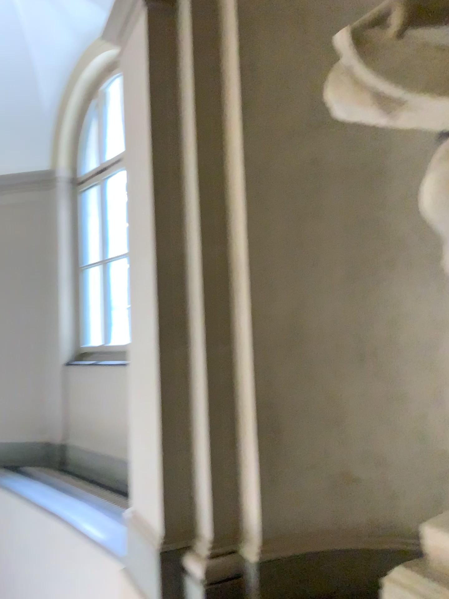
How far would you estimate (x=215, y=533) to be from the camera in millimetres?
2377

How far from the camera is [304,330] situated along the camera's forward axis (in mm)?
2441

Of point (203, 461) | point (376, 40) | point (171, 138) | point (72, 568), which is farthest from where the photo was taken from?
point (72, 568)

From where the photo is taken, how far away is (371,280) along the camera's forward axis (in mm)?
2441

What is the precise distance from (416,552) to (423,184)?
70.5 inches

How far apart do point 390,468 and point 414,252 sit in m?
1.03

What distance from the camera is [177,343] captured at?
255 centimetres

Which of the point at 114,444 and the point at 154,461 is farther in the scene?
the point at 114,444

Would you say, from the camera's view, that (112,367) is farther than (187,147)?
Yes

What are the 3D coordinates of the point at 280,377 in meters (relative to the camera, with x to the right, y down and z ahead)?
(0.26, 0.38, 2.40)

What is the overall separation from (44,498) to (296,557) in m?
2.68

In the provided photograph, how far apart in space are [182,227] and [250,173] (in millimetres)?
443

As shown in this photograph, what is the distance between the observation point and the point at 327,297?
97.0 inches

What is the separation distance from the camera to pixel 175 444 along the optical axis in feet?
8.28

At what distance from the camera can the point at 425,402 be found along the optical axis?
2330 millimetres

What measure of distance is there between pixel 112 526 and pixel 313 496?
5.46 feet

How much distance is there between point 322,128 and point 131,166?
3.34 ft

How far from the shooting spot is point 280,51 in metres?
2.55

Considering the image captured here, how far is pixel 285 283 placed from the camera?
8.04 feet

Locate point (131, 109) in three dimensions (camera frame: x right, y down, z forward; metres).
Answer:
(-0.51, -1.02, 2.72)

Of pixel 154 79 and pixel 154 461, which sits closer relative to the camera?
pixel 154 461

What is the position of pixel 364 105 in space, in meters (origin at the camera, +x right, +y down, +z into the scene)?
(0.39, -0.54, 1.39)

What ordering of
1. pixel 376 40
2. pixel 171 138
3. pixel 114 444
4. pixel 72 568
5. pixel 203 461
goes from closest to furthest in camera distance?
1. pixel 376 40
2. pixel 203 461
3. pixel 171 138
4. pixel 72 568
5. pixel 114 444
